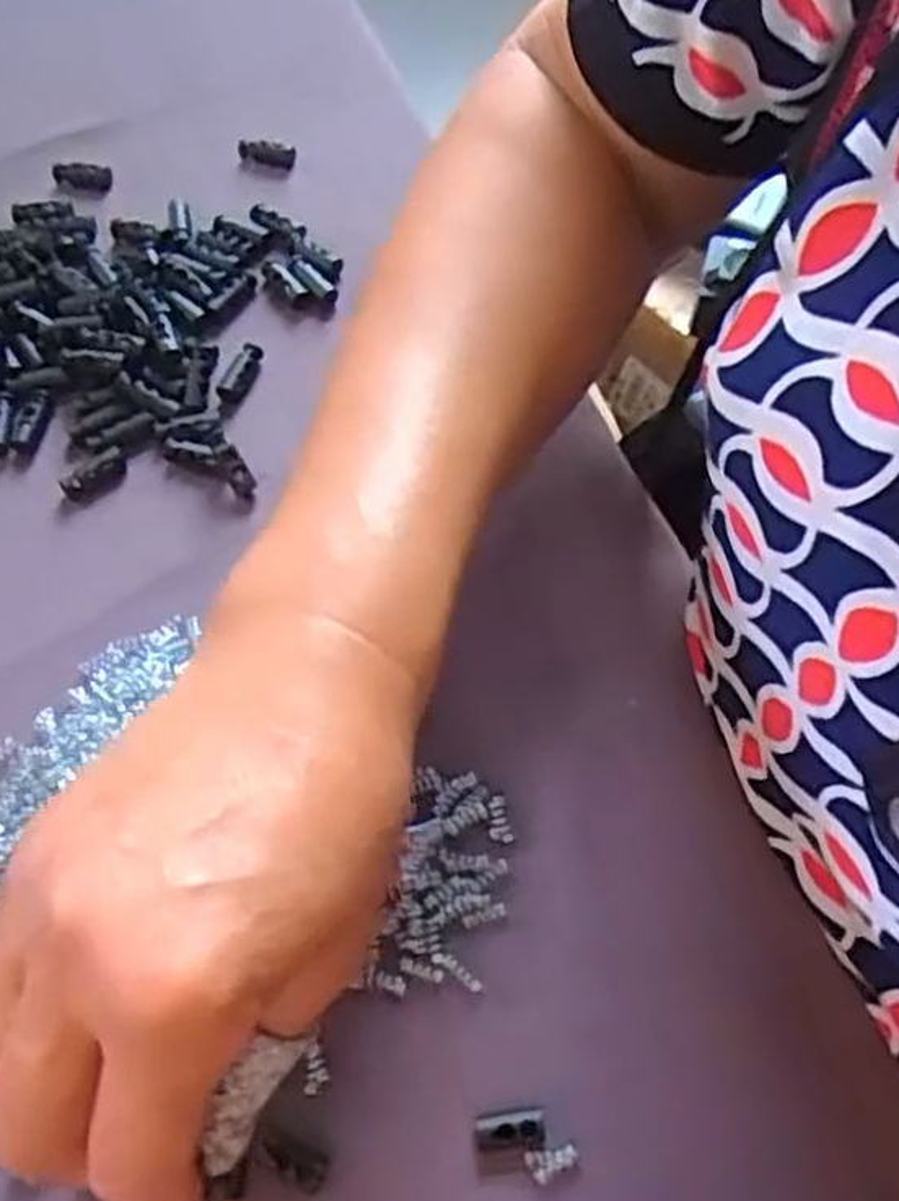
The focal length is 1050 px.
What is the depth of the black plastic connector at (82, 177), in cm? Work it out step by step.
Edge pixels: (51, 173), (113, 181)
Actual span ≈ 2.6 cm
Apparent span = √((113 - 51)² + (181 - 173)²) = 63 px
Depth = focal length · actual span / apparent span = 1050 · 2.6 / 63 = 43.3 cm
